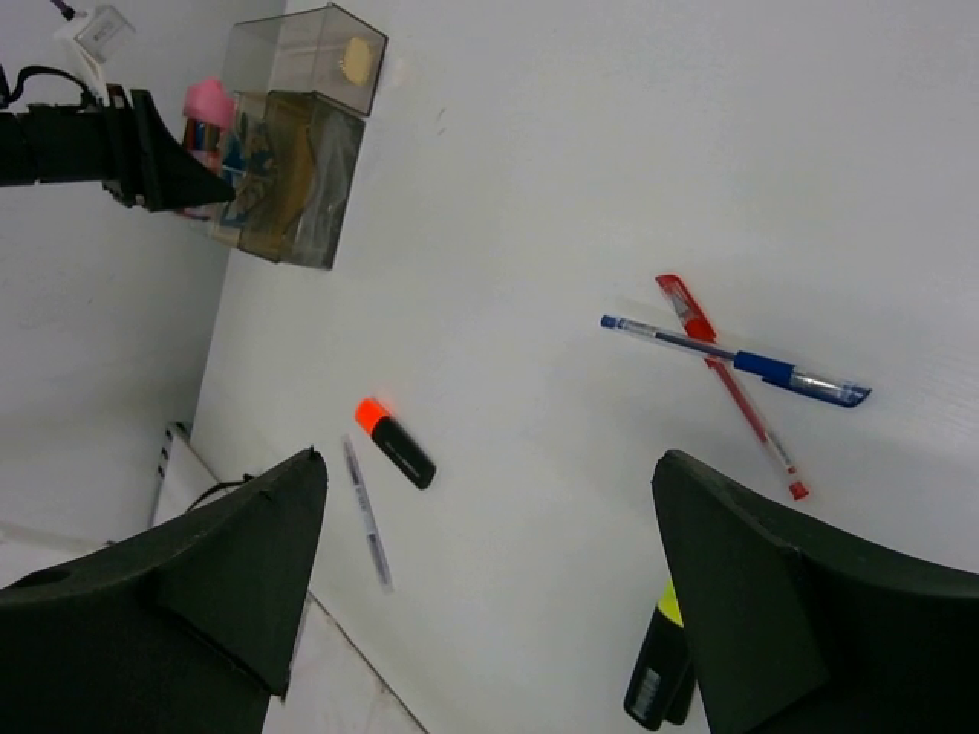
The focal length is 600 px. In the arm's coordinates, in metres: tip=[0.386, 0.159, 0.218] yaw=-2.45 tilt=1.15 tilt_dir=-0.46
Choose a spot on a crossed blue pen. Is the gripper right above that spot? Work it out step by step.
Crossed blue pen: pixel (735, 357)
Spot straight below the gripper: (782, 453)
Gap right in the image ≈ -0.018 m
Gap up in the image ≈ 0.052 m
Image right, in the arm's axes = (cos(yaw), sin(yaw)) = (cos(-2.45), sin(-2.45)) = (-0.770, -0.638)
Image up, in the arm's axes = (-sin(yaw), cos(yaw)) = (0.638, -0.770)
Move = gap right × image right + gap up × image up = -0.018 × (-0.770, -0.638) + 0.052 × (0.638, -0.770) = (0.047, -0.029) m
Goal = tip + move = (0.386, 0.159) + (0.047, -0.029) = (0.433, 0.130) m
Distance to move = √(0.047² + (-0.029)²) = 0.055 m
Lined up (within 0.02 m)? 0.055 ≥ 0.02, so no
